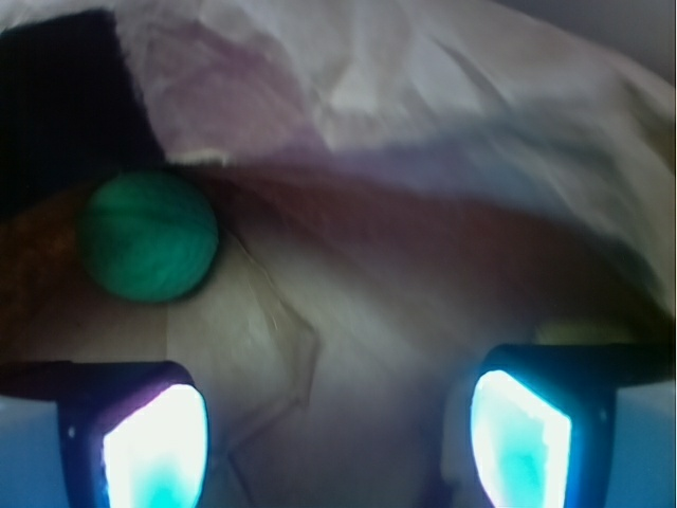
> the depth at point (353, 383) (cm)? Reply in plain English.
The camera is 11.5cm from point (353, 383).
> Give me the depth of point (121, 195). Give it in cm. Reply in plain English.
That's 9.6cm.
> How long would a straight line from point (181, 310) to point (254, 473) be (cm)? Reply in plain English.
approx 5.9cm
